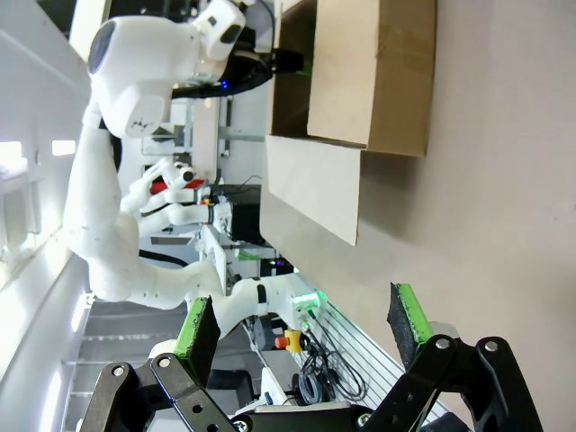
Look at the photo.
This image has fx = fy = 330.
<question>If I'm looking through this camera, how far away is the surface at column 337, row 398? Reply in plain English.</question>
<answer>It's roughly 87.1 cm from the lens.</answer>
<question>Checking: how far is the surface at column 301, row 28 from my camera right now? Reply in plain English.</question>
<answer>About 51.3 cm from the camera.</answer>
<question>what depth is the surface at column 30, row 248 at
Reply in plain English.</question>
<answer>The camera is 236.8 cm from the surface at column 30, row 248.</answer>
<question>Guess how far the surface at column 483, row 269 is from the lens. Reply in plain English.</question>
<answer>32.4 cm or so.</answer>
<question>depth check: the surface at column 190, row 46 beyond the surface at column 432, row 376? (yes/no)</question>
<answer>yes</answer>
<question>Give me the depth of the surface at column 42, row 160. Reply in plain English.</question>
<answer>It's roughly 268.3 cm from the lens.</answer>
<question>In the actual world, the surface at column 42, row 160 is how far from the surface at column 301, row 28? Reply in plain English.</question>
<answer>They're about 339.0 cm apart.</answer>
